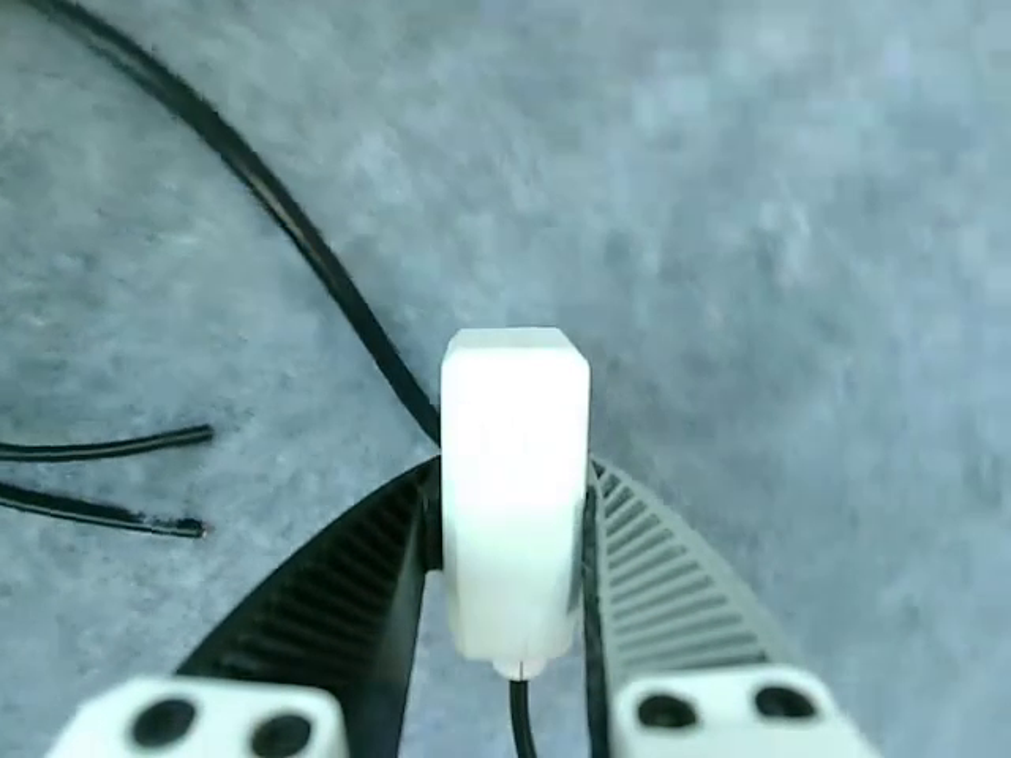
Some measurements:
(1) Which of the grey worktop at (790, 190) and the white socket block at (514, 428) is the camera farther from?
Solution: the grey worktop
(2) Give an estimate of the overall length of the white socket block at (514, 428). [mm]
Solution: 58 mm
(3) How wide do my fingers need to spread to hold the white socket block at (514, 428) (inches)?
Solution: 0.8 in
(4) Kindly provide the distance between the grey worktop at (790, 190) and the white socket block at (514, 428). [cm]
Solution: 6.6 cm
